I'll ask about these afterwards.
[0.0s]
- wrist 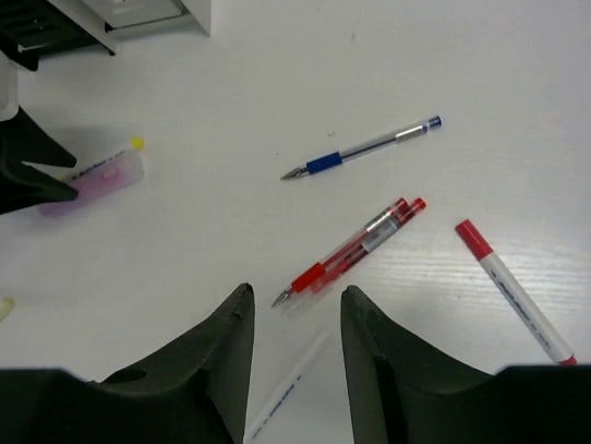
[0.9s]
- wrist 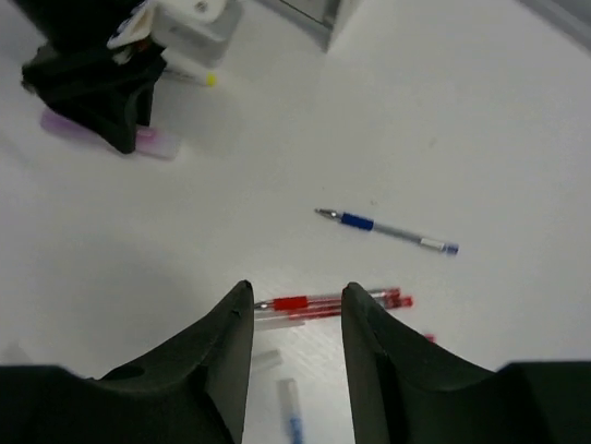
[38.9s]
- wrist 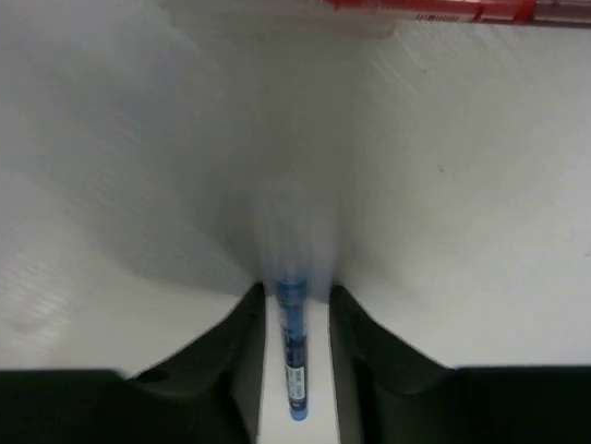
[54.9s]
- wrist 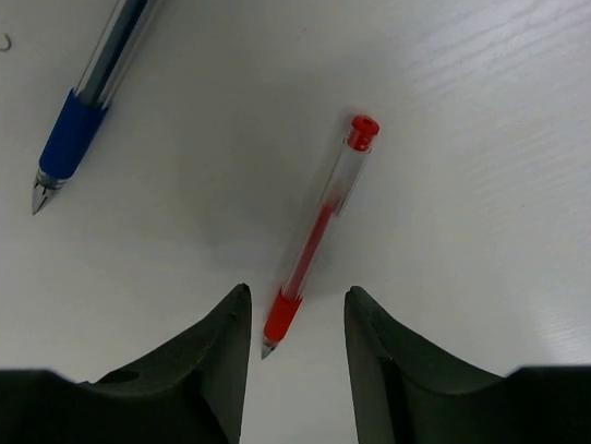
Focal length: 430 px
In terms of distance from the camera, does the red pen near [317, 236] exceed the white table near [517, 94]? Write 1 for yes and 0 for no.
1
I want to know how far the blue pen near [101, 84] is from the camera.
Along the camera's viewing axis, the blue pen near [101, 84] is 4.6 inches out.
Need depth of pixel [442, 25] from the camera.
The image puts pixel [442, 25] at a depth of 4.3 inches.
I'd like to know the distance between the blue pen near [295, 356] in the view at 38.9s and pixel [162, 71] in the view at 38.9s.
The blue pen near [295, 356] in the view at 38.9s and pixel [162, 71] in the view at 38.9s sit about 4.5 inches from each other.
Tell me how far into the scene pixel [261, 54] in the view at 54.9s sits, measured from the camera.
The range from the camera to pixel [261, 54] in the view at 54.9s is 4.5 inches.
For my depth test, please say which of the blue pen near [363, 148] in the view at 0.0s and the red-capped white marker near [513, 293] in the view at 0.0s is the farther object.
Measured from the camera, the farther of the blue pen near [363, 148] in the view at 0.0s and the red-capped white marker near [513, 293] in the view at 0.0s is the blue pen.
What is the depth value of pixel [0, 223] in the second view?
The image puts pixel [0, 223] in the second view at a depth of 14.4 inches.
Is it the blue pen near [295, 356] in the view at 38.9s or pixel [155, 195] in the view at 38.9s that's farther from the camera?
Given the blue pen near [295, 356] in the view at 38.9s and pixel [155, 195] in the view at 38.9s, the farther one from the lens is the blue pen near [295, 356] in the view at 38.9s.
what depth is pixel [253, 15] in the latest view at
The distance between the lens and pixel [253, 15] in the latest view is 4.2 inches.
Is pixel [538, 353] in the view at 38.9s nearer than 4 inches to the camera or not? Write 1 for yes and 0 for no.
0
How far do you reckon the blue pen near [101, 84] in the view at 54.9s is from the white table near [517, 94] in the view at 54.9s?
The straight-line distance between the blue pen near [101, 84] in the view at 54.9s and the white table near [517, 94] in the view at 54.9s is 4.5 inches.
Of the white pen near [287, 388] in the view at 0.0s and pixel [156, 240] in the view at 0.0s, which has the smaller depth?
From the camera's viewpoint, the closer of the white pen near [287, 388] in the view at 0.0s and pixel [156, 240] in the view at 0.0s is the white pen near [287, 388] in the view at 0.0s.
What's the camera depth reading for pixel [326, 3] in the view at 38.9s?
The distance from the camera to pixel [326, 3] in the view at 38.9s comes out to 3.2 inches.
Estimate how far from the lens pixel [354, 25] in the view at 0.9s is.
The depth of pixel [354, 25] in the view at 0.9s is 17.8 inches.
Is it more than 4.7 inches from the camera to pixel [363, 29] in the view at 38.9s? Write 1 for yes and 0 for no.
0
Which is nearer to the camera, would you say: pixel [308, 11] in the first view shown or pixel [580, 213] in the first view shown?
The nearer to the camera, of pixel [308, 11] in the first view shown and pixel [580, 213] in the first view shown, is pixel [580, 213] in the first view shown.
